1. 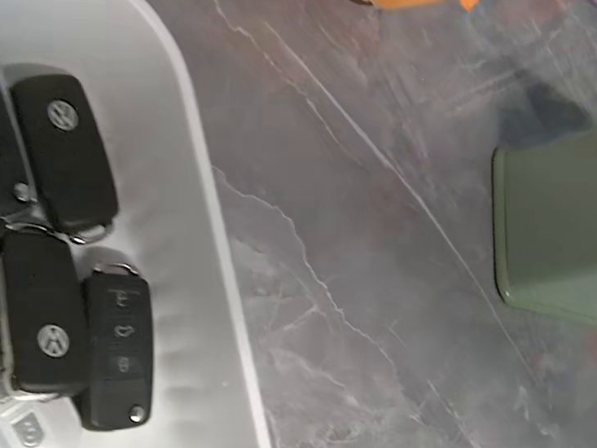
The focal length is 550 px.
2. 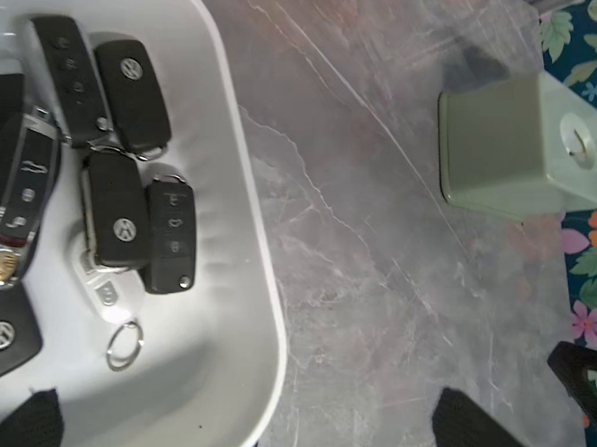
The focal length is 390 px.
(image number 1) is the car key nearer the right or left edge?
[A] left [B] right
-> [A]
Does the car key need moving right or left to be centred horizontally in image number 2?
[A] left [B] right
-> [B]
